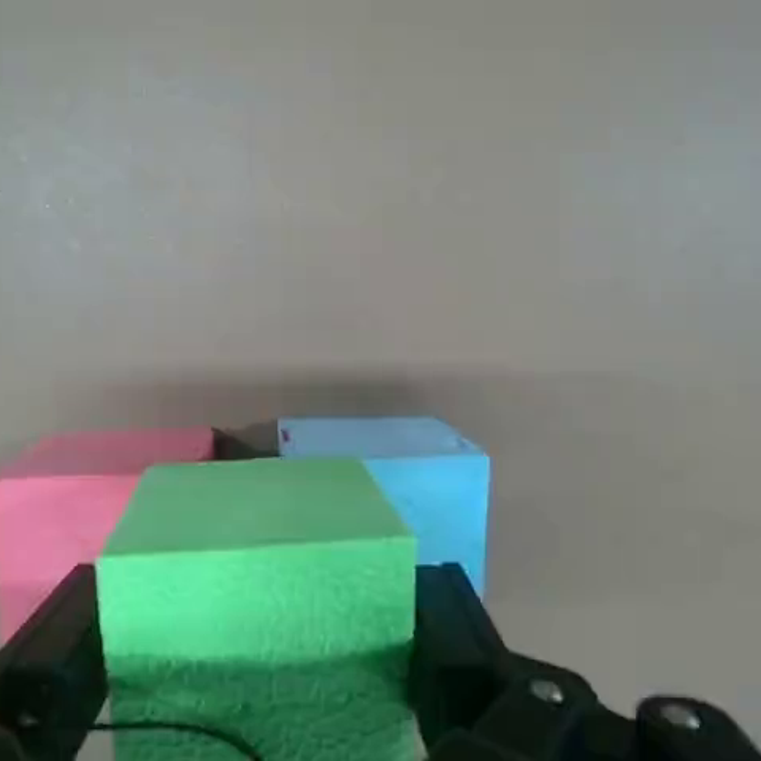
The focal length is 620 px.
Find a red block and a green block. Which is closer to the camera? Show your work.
Red block: at (57, 500), depth ≈ 17.2 cm
Green block: at (259, 577), depth ≈ 10.9 cm
Comparison: 10.9 < 17.2
Closer: green block
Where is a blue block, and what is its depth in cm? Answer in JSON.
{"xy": [430, 471], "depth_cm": 18.1}
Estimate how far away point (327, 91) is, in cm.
21.6
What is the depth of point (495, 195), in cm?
22.8
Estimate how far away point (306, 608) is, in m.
0.110
